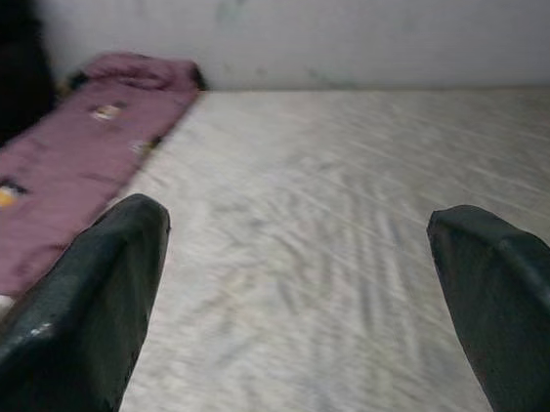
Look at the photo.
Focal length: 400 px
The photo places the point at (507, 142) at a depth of 1049 mm.
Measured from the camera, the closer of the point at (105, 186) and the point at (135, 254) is the point at (135, 254).
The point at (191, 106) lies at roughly 1334 mm from the camera.
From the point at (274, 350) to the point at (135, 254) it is 516 mm.
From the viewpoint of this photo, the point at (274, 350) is 557 mm away.
